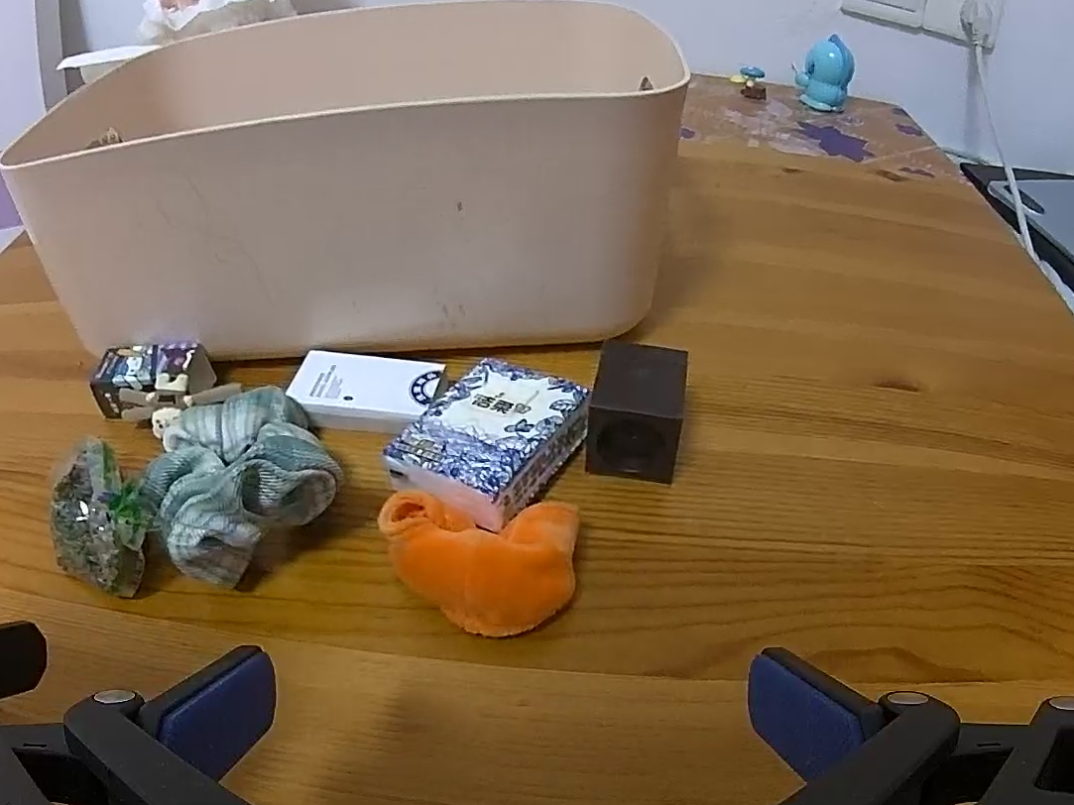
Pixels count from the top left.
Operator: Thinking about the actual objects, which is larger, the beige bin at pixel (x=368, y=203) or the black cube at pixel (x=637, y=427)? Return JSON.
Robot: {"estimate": "beige bin"}
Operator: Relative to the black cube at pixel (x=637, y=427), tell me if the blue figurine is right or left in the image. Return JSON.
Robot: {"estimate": "right"}
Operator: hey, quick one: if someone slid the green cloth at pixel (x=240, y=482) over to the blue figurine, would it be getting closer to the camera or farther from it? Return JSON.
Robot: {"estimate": "farther"}
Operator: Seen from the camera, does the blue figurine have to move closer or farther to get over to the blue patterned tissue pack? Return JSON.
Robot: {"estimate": "closer"}
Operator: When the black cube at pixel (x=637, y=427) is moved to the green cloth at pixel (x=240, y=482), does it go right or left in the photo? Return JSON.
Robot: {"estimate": "left"}
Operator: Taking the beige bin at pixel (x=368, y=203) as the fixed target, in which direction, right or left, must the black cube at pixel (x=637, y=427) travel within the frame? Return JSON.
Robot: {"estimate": "left"}
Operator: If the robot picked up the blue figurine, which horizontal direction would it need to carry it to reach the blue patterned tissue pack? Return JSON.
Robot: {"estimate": "left"}
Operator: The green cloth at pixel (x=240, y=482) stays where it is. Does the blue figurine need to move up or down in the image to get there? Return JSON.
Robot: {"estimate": "down"}
